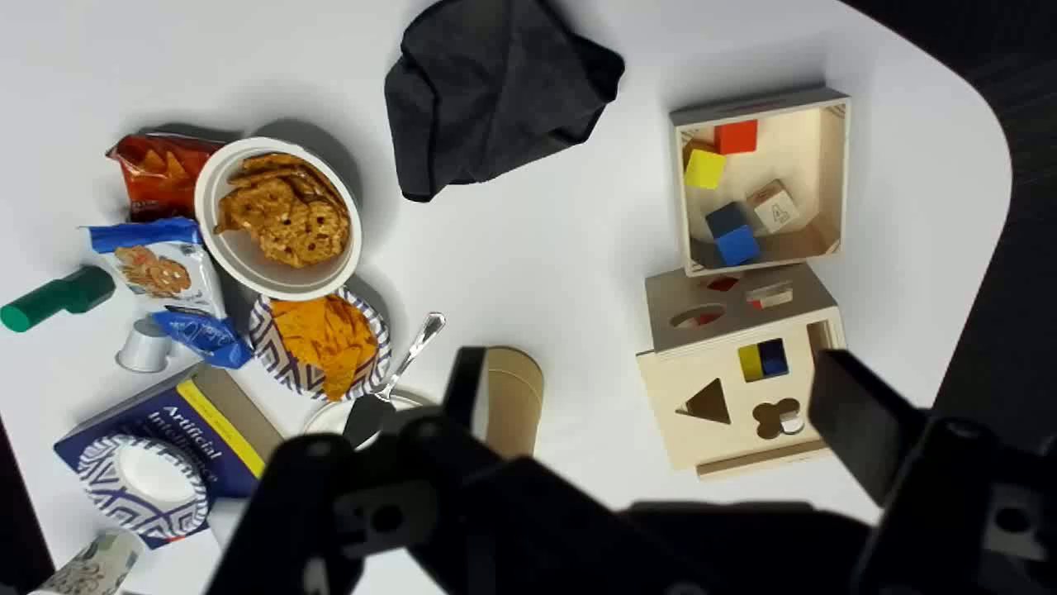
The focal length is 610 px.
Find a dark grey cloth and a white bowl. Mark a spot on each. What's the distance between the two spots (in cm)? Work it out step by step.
Dark grey cloth: at (500, 83), depth ~ 50.3 cm
White bowl: at (284, 282), depth ~ 59.5 cm
Gap in the image plane ~ 27.1 cm
Depth gap = 59.5 - 50.3 = 9.2 cm
Distance = sqrt(gap in the image plane**2 + depth gap**2) = sqrt(27.1**2 + 9.2**2) = 28.6 cm
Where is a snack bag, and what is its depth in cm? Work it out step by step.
Position in the image: (155, 257)
Edges: (133, 223), (250, 356)
Span in the image = sqrt((250 - 133)**2 + (356 - 223)**2) = 177 px
True span ~ 16.9 cm
Depth = focal length * true span / span in the image = 610 * 16.9 / 177 = 58.2 cm
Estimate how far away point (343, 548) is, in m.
0.110
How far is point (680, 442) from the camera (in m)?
0.541
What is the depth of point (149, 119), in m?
0.588
